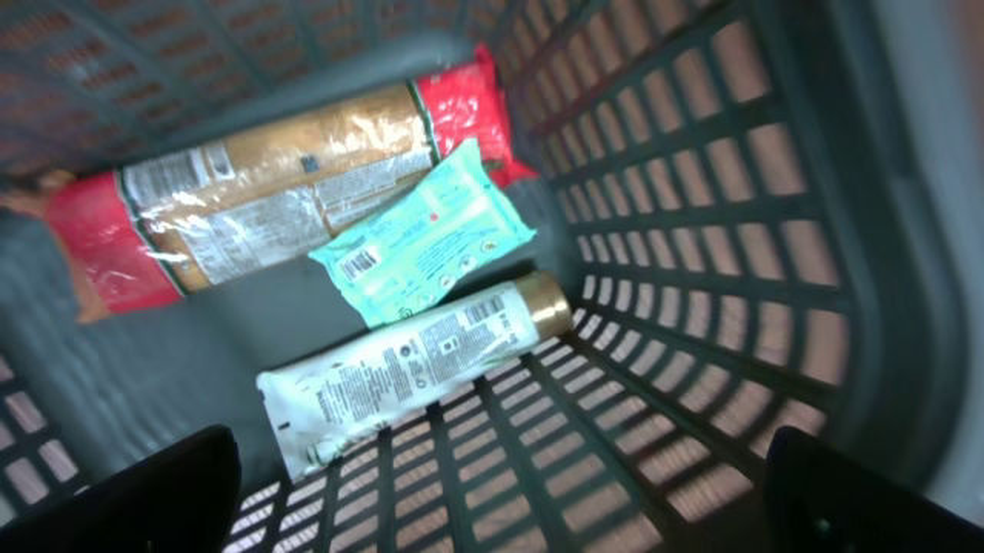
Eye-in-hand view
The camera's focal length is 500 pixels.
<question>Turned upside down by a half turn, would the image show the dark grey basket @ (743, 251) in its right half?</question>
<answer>no</answer>
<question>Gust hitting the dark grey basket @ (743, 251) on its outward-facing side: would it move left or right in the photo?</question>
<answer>left</answer>
